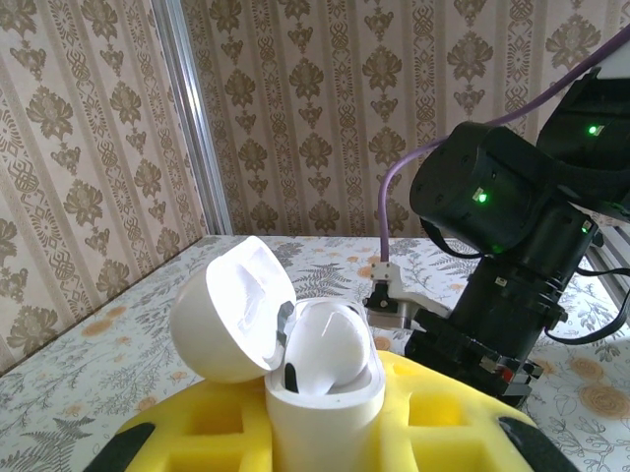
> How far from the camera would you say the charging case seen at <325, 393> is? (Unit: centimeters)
Roughly 7.1 centimeters
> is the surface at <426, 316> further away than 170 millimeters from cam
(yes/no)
Yes
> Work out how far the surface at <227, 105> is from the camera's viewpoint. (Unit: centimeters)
Roughly 78.0 centimeters
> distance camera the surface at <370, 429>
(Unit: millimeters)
Roughly 66 millimeters
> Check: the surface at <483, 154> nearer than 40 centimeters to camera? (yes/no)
Yes
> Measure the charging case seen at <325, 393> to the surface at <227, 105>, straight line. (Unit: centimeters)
Roughly 79.1 centimeters
